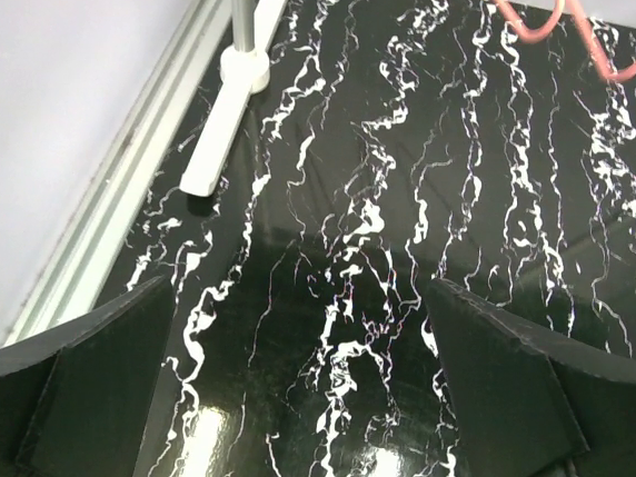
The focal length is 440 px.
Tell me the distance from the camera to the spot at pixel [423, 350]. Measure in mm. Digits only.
404
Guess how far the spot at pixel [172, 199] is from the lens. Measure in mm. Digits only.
451
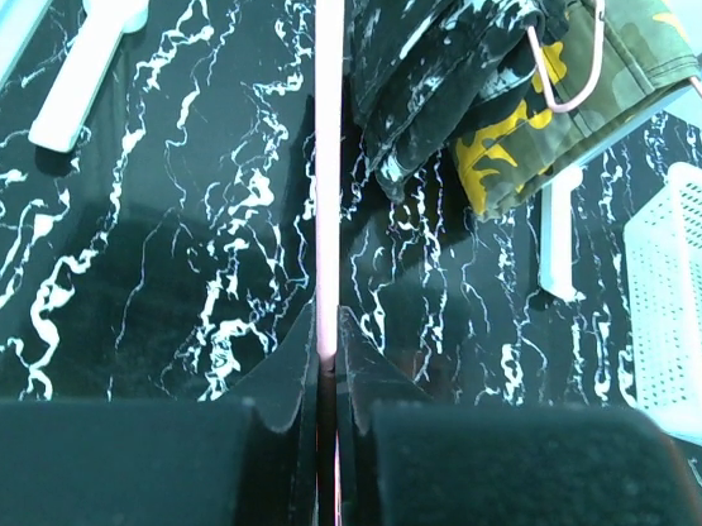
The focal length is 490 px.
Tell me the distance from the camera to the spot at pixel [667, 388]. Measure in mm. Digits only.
532
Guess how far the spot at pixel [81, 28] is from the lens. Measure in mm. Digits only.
438
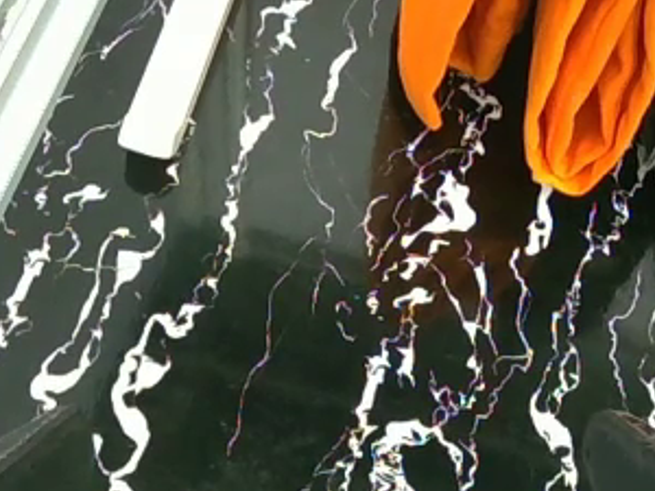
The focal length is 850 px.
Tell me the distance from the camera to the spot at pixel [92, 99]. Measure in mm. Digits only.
505
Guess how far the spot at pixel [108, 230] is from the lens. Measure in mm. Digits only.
471
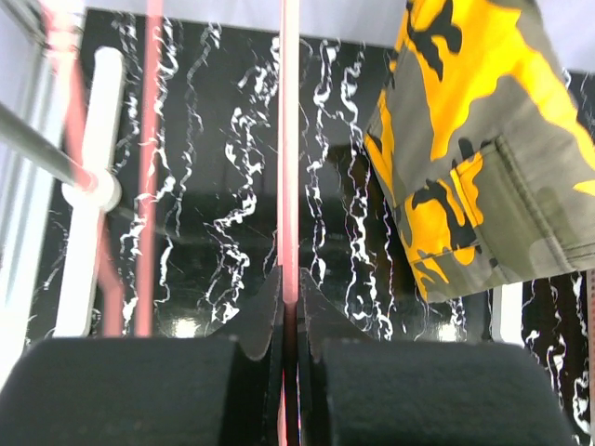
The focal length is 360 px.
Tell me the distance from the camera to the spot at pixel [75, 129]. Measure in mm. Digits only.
465
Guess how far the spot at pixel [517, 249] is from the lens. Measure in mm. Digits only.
292
